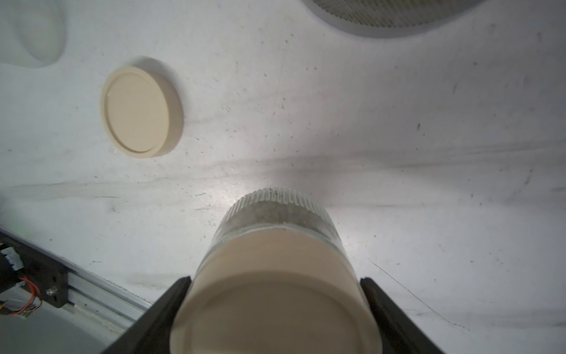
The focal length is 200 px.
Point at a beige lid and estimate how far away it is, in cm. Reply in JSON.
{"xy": [140, 102], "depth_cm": 18.6}
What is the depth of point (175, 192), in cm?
21.7
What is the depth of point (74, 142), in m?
0.24
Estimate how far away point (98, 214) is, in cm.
25.2
